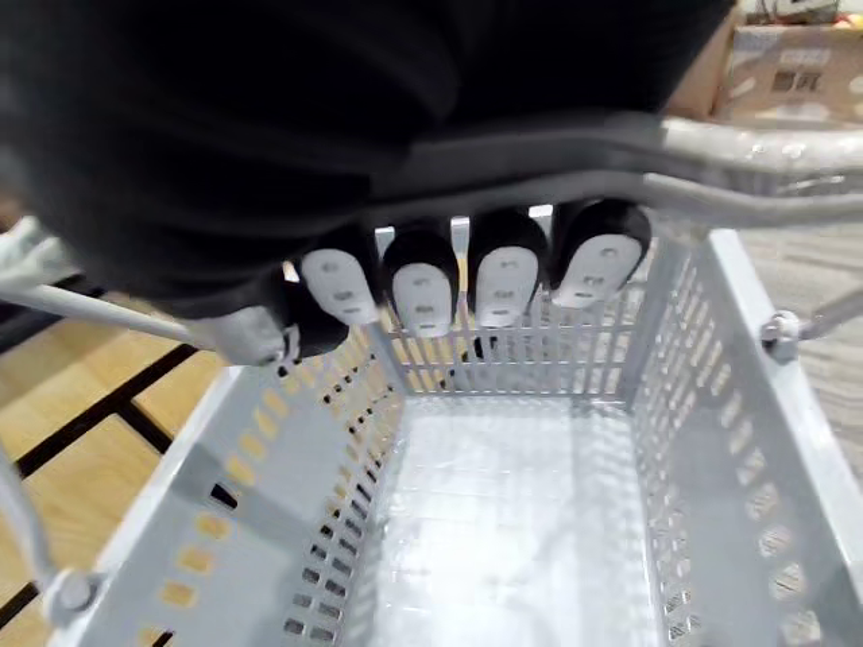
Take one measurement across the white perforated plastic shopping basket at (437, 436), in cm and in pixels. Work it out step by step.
Real size: about 25.1 cm
Edges: (178, 436), (832, 436)
Size in the image = 832 - 178 = 654 px
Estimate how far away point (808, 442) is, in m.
0.119
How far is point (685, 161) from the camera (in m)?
0.063
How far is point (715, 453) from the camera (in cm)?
17.5
